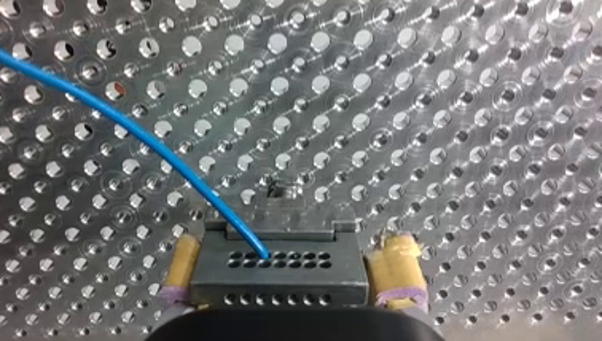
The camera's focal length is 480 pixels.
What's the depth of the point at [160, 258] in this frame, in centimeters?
~28.3 centimetres.

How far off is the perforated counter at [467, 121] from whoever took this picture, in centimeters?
~25.6 centimetres.

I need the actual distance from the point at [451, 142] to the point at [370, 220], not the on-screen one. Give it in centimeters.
~6.2 centimetres.

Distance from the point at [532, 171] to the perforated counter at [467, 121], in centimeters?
~5.0 centimetres.

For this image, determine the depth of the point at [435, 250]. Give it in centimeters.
~28.8 centimetres.

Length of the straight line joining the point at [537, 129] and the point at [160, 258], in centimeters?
~22.3 centimetres.

